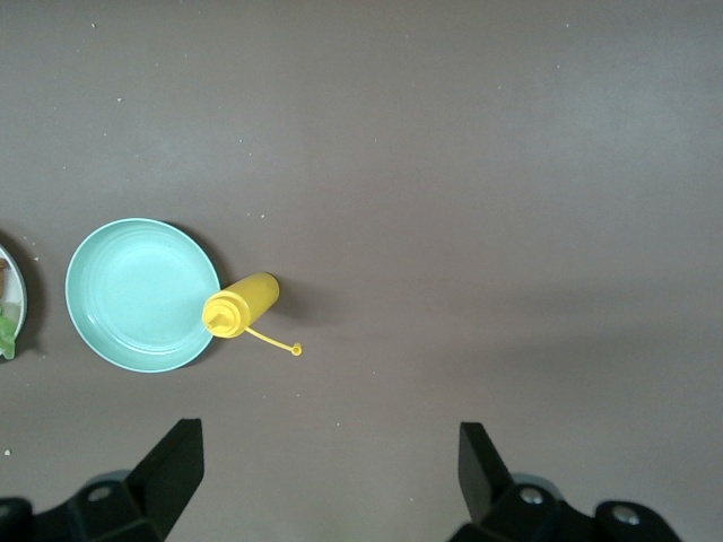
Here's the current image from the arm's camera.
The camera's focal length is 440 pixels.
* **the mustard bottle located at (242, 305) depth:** 42.6 centimetres
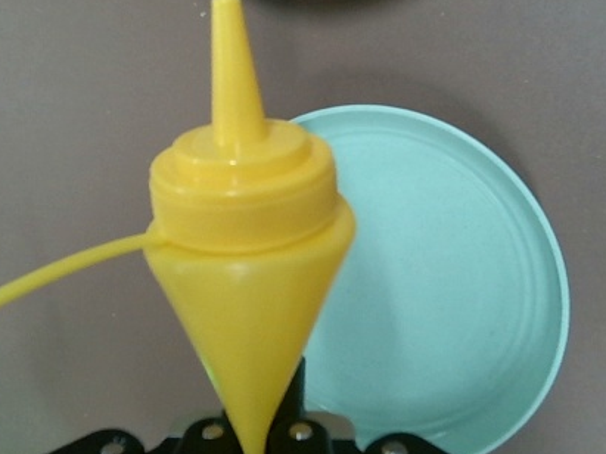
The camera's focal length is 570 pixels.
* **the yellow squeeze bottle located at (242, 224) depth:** 10.0 centimetres
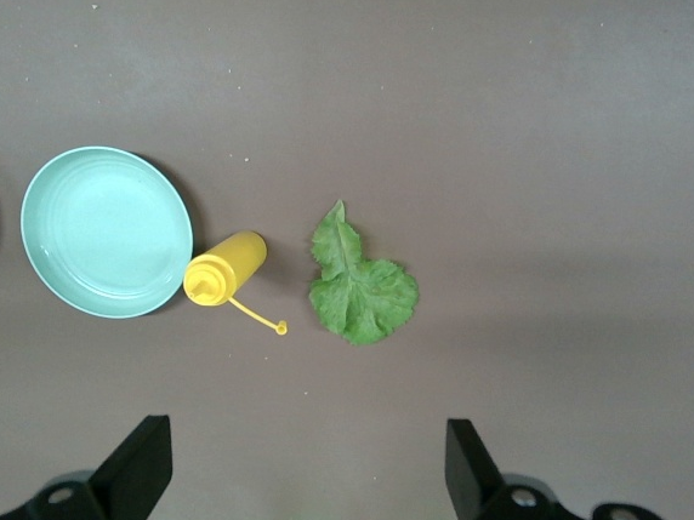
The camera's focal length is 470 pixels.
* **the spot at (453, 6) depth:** 47.9 centimetres
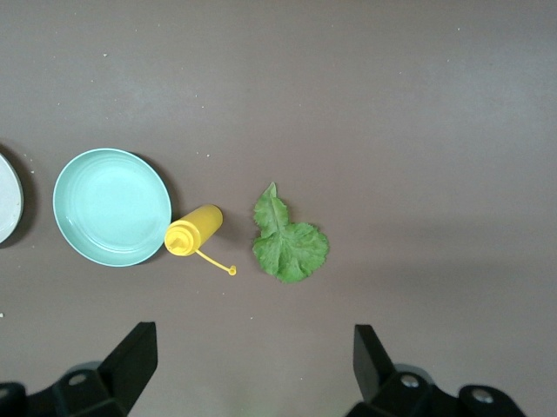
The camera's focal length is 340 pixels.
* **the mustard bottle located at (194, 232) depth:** 42.7 centimetres
